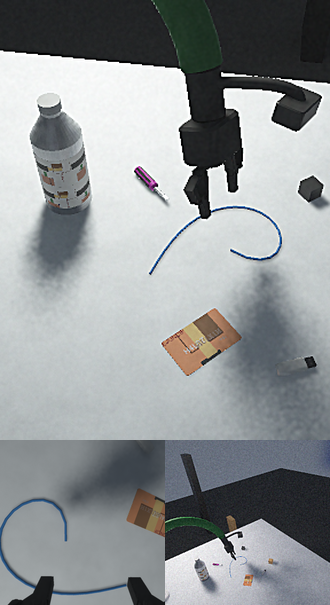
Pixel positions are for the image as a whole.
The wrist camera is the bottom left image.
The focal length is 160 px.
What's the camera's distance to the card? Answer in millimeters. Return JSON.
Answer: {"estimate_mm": 259}
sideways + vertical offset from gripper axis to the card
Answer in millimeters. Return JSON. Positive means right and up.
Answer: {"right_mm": 106, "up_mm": 14}
